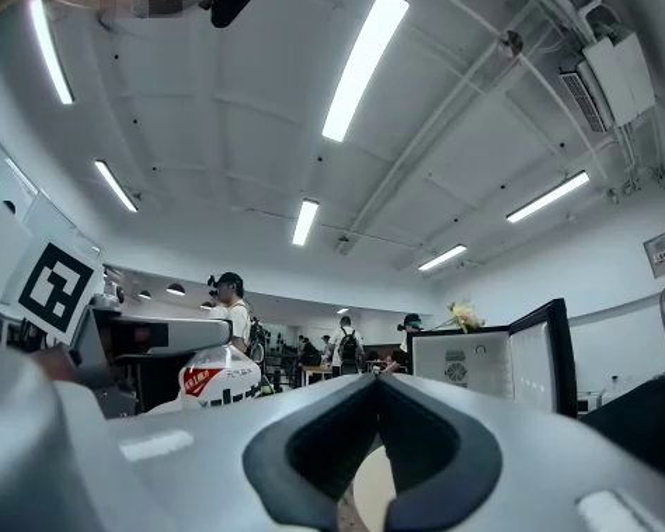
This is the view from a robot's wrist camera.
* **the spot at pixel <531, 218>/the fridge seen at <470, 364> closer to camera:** the fridge seen at <470, 364>
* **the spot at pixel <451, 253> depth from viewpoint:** 11.4 ft
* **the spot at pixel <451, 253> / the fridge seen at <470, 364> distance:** 10.5 ft
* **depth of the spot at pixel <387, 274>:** 17.3 ft
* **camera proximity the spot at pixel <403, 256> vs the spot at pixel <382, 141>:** the spot at pixel <382, 141>
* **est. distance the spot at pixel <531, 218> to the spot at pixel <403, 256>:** 9.6 ft
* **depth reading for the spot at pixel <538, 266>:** 9.6 ft
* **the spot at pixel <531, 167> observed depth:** 6.7 ft
